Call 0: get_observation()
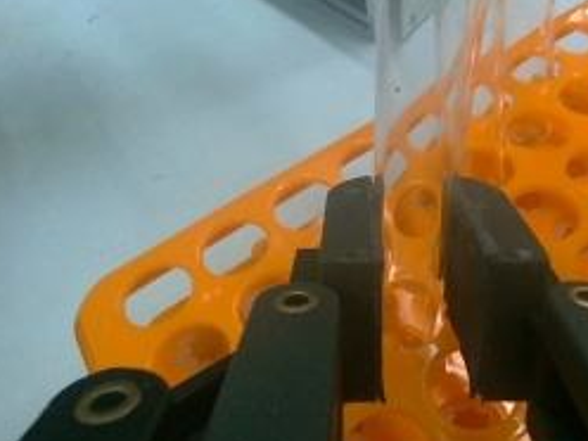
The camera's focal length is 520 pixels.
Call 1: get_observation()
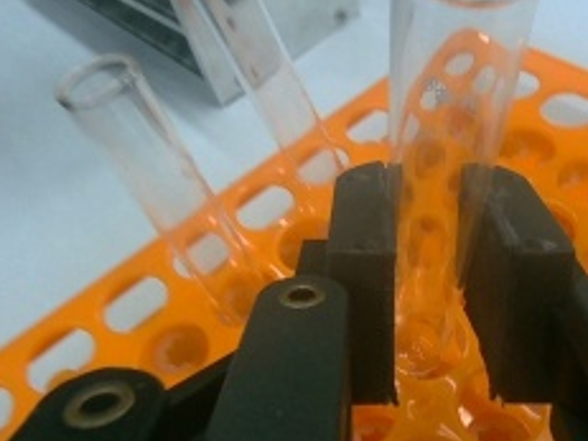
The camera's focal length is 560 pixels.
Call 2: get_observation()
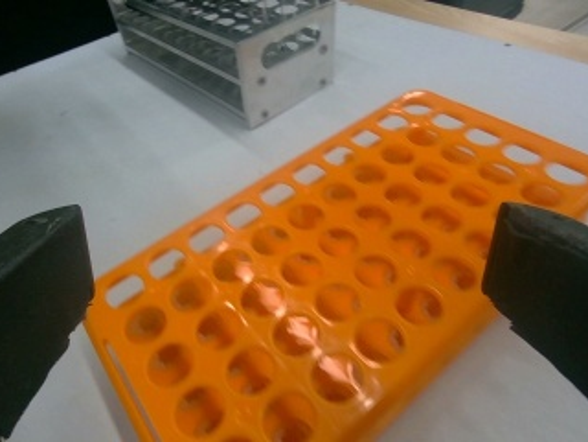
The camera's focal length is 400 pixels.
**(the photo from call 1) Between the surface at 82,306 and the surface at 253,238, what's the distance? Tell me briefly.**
It comes to 4.9 cm.

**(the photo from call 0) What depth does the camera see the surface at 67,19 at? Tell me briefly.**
Roughly 37.2 cm from the viewpoint.

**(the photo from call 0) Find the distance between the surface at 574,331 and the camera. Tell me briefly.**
Looks like 6.1 cm.

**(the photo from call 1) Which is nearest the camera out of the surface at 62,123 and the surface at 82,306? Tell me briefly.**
That would be the surface at 82,306.

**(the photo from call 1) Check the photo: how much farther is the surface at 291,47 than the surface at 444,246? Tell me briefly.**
Just about 21.7 cm.

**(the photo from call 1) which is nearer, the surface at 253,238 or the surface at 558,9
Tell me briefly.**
Should be the surface at 253,238.

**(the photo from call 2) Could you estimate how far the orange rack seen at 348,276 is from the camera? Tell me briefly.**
Approximately 17.3 cm.

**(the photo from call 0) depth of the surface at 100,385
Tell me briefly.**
I'd say 6.5 cm.

